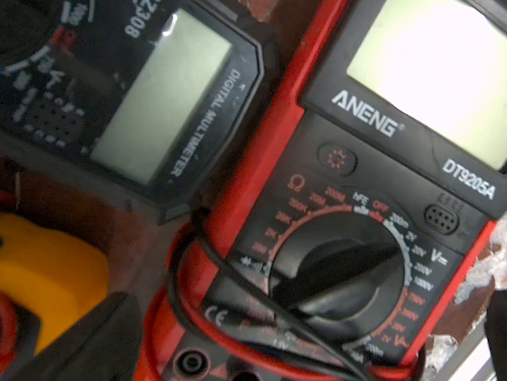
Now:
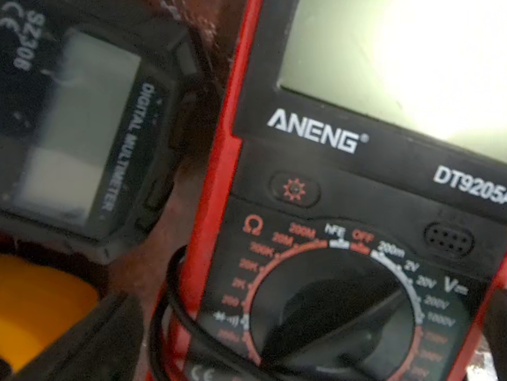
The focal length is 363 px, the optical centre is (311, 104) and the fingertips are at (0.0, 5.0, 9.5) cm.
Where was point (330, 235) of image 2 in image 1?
[356, 201]
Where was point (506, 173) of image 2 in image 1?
[490, 173]
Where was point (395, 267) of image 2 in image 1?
[399, 235]
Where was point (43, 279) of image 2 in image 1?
[59, 241]
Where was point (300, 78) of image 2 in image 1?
[362, 72]
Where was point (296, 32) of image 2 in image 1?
[369, 36]
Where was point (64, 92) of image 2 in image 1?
[162, 64]
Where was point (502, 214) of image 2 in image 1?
[482, 204]
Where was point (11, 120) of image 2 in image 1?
[109, 79]
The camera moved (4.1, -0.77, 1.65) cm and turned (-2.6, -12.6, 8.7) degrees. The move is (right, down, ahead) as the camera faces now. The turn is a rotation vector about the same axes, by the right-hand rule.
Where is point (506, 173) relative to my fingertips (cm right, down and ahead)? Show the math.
In image 1: (490, 173)
Lens distortion: small
With the camera's turn undone = (490, 173) rotated by (2.6, 12.6, -8.7) degrees = (610, 127)
Shift in x = 610 - 506 = 104 px
Pixels from centre = 610 - 311 = 299 px
Depth = (focal length * move right - pixels from centre * move ahead) / shift = (363 * 4.1 - 299 * 1.65) / 104 = (1488.3 - 493.35) / 104 = 994.95 / 104 = 9.6 cm
Right of the camera = (x - centre x) * depth / focal length = (506 - 311) * 9.6 / 363 = 5.2 cm
Down from the camera = (y - centre y) * depth / focal length = (173 - 104) * 9.6 / 363 = 1.8 cm
From the fingertips = (right, down, depth) - fingertips = (5.2, 1.8, 9.6) - (0.0, 5.0, 9.5) = (5.2, -3.2, 0.1) cm
Between the fingers? no
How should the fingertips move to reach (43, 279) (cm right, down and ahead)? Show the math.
In image 1: (59, 241)
Lens distortion: small
With the camera's turn undone = (59, 241) rotated by (2.6, 12.6, -8.7) degrees = (184, 235)
Shift in x = 184 - 43 = 141 px
Pixels from centre = 184 - 311 = -127 px
Depth = (focal length * move right - pixels from centre * move ahead) / shift = (363 * 4.1 - (-127) * 1.65) / 141 = (1488.3 - (-209.55)) / 141 = 1697.85 / 141 = 12.0 cm
Right of the camera: about -8.9 cm
Down from the camera: about 5.5 cm
From the fingertips = (right, down, depth) - fingertips = (-8.9, 5.5, 12.0) - (0.0, 5.0, 9.5) = (-8.9, 0.5, 2.5) cm
Between the fingers? no
